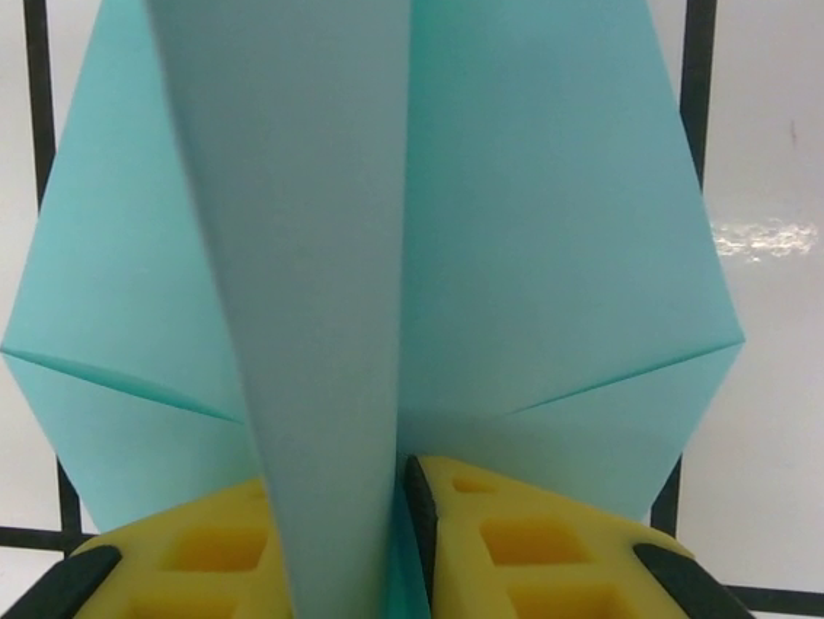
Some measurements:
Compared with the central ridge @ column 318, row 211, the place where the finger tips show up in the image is lower.
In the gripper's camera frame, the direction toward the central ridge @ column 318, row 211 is up.
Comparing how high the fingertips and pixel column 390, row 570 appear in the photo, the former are higher.
